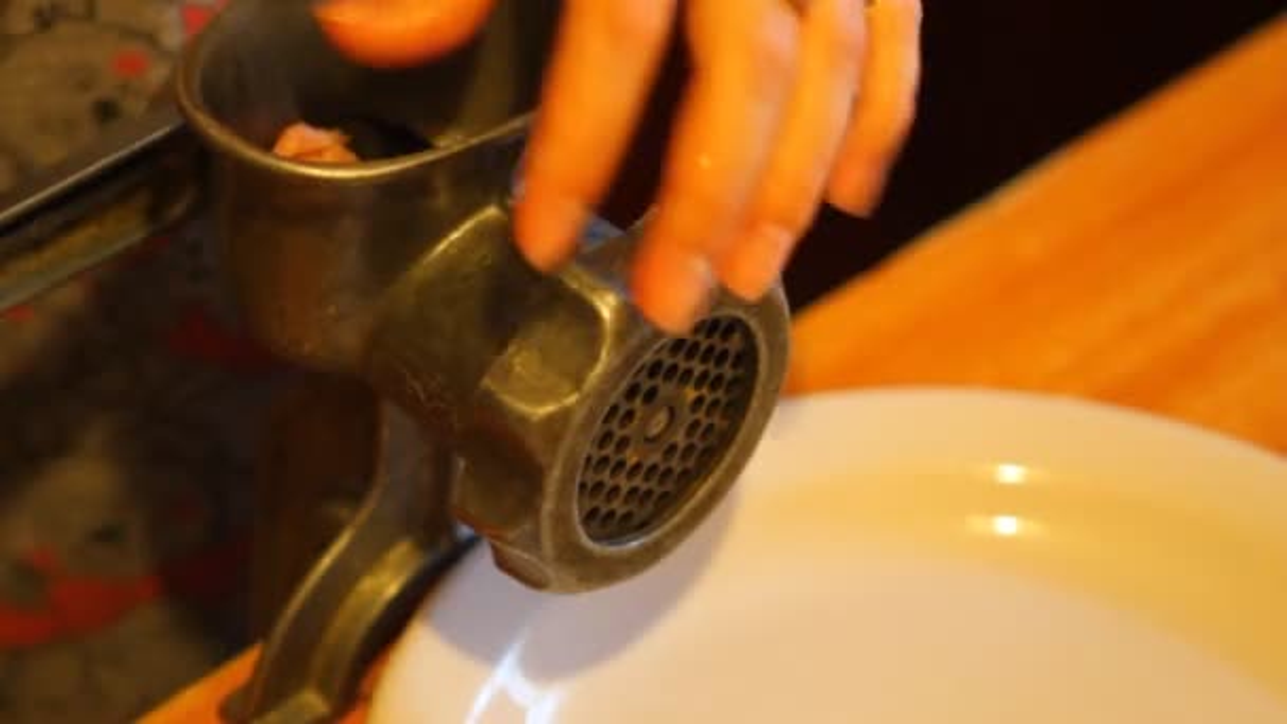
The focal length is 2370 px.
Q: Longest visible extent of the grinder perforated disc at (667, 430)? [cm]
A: Approximately 4.9 centimetres.
